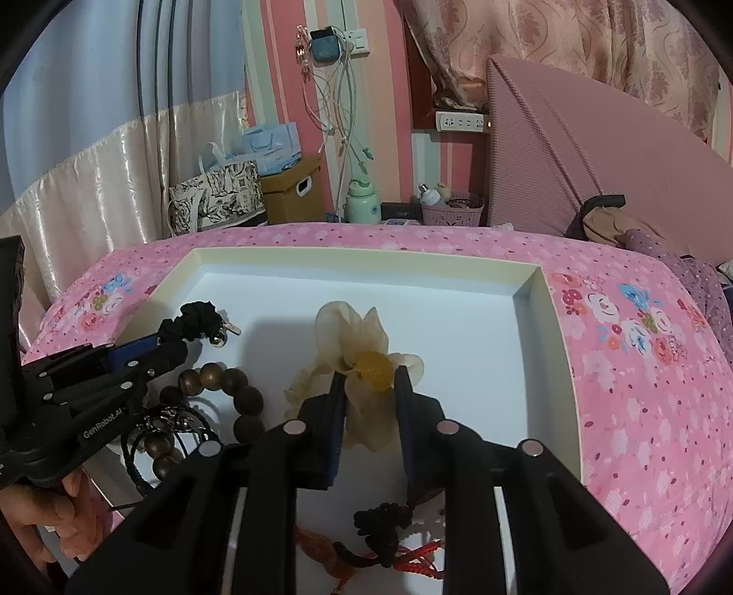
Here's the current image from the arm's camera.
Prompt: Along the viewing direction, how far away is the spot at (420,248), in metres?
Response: 0.259

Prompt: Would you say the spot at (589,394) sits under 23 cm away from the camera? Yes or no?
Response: Yes.

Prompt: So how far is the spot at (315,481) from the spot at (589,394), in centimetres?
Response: 16.8

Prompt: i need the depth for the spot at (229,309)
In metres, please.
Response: 0.231

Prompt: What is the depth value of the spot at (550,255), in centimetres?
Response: 23.7

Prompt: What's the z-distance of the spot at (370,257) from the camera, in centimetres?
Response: 22.2

